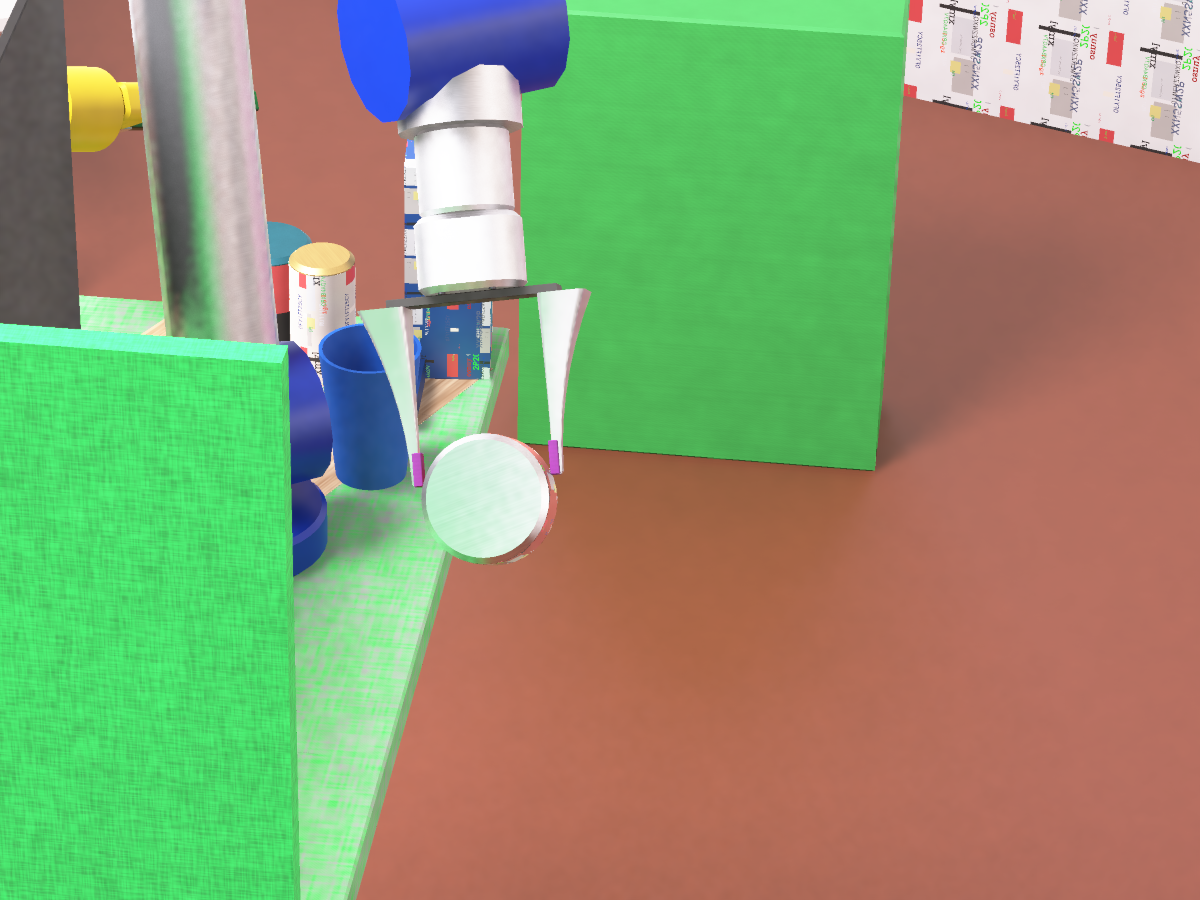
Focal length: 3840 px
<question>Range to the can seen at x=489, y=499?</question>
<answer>2.49 m</answer>
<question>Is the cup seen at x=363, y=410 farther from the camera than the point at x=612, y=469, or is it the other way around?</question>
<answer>the point at x=612, y=469</answer>
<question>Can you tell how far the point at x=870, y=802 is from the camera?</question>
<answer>4.26 m</answer>
